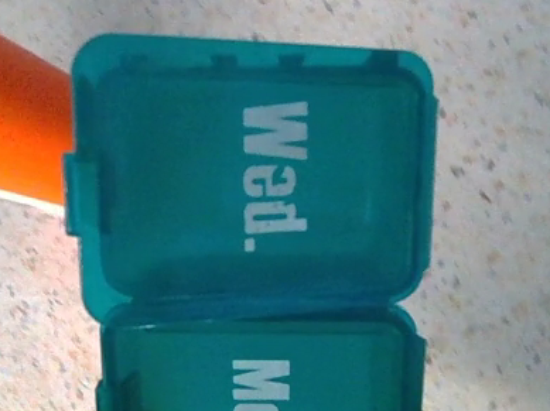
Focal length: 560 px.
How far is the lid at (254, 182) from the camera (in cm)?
6.8
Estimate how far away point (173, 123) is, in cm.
6.5
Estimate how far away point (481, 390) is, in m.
0.166
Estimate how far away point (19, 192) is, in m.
0.188
